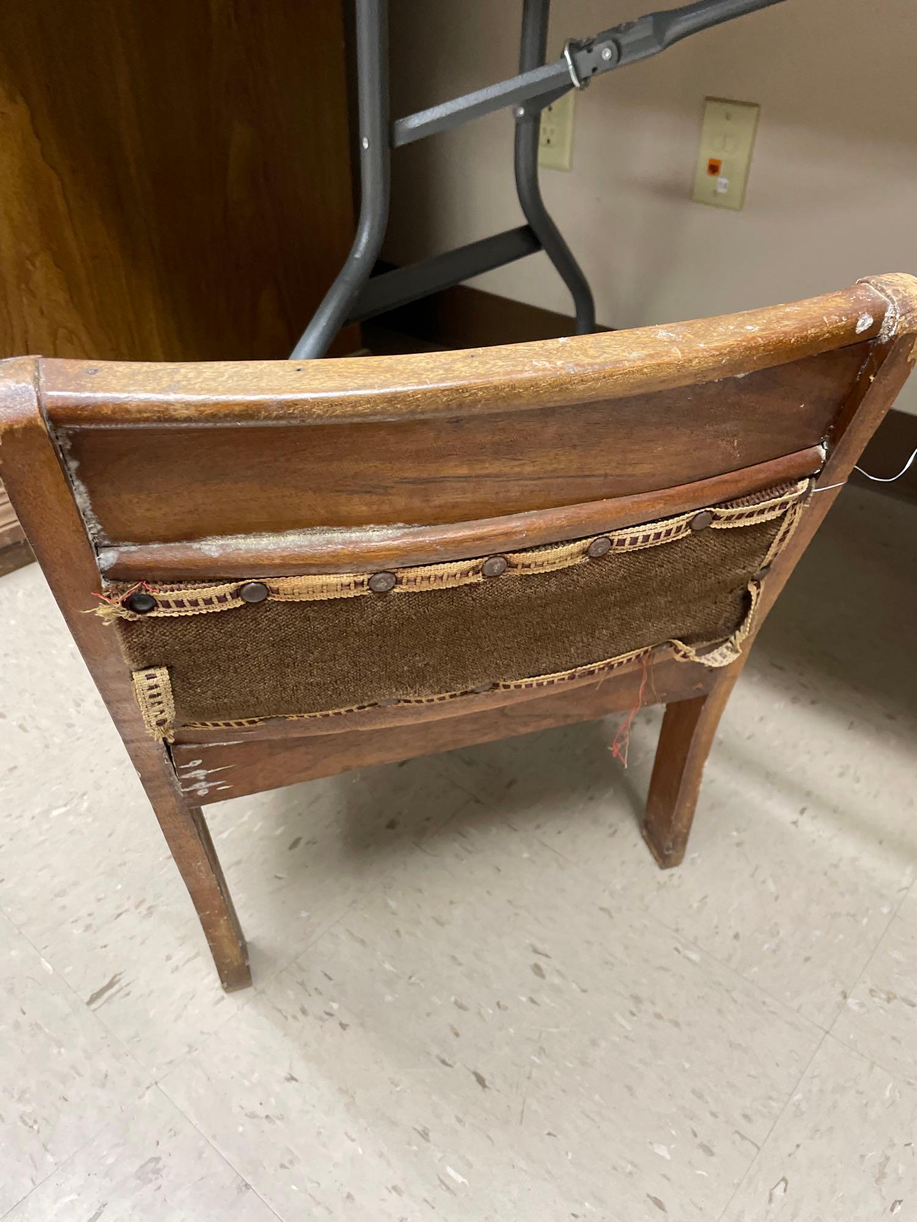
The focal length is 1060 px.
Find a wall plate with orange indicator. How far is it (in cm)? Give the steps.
Position in the image: (725, 153)
Edges: (716, 206), (732, 101)
Apparent size = √((732 − 716)² + (206 − 101)²) = 106 px
True size ≈ 11.6 cm
Distance = focal length × true size ÷ apparent size = 1060 × 11.6 ÷ 106 = 116.0 cm
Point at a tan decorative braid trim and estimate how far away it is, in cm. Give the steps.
Position in the image: (442, 573)
Edges: (100, 612), (804, 495)
Apparent size = √((804 − 100)² + (612 − 495)²) = 714 px
True size ≈ 33.5 cm
Distance = focal length × true size ÷ apparent size = 1060 × 33.5 ÷ 714 = 49.7 cm
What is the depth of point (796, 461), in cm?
52.5
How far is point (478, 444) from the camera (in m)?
0.451
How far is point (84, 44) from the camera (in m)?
1.010
